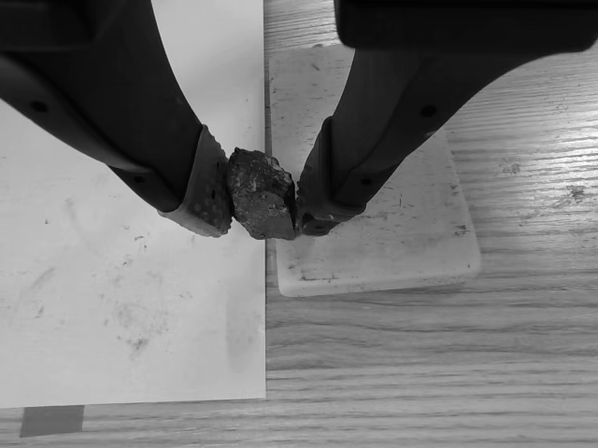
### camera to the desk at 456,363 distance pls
about 10.8 cm

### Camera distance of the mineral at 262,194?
about 12.1 cm

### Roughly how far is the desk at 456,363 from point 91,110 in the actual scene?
about 11.6 cm

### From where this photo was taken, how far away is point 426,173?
about 11.9 cm

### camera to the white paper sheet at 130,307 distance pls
about 12.5 cm

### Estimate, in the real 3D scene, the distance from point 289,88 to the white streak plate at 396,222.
about 6.7 cm

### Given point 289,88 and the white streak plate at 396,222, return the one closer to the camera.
the white streak plate at 396,222

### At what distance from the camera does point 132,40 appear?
about 9.1 cm

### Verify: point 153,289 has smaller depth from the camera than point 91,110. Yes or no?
no

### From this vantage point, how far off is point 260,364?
about 11.3 cm

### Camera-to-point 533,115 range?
about 14.0 cm

